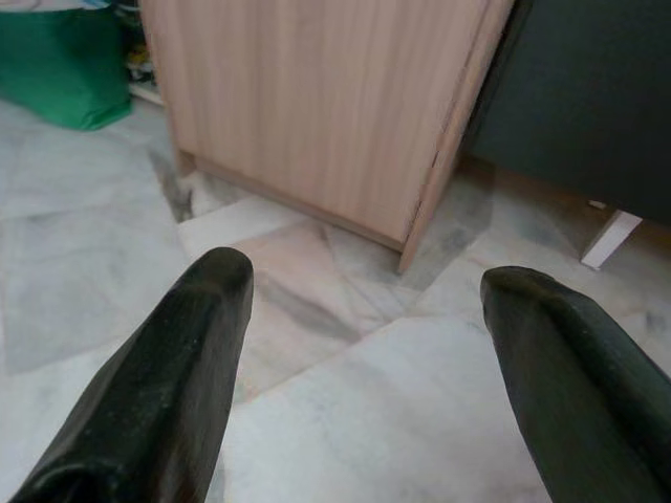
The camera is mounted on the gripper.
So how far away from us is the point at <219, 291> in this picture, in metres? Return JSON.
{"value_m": 0.077}
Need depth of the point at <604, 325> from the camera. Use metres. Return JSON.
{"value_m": 0.068}
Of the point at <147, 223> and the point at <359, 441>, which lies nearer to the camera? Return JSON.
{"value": "point at <359, 441>"}
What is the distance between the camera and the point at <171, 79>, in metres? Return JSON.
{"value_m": 0.805}
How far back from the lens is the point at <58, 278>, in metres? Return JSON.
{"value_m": 0.785}
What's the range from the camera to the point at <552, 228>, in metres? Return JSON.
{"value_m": 1.035}
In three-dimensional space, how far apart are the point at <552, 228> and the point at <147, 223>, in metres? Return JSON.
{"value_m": 0.935}
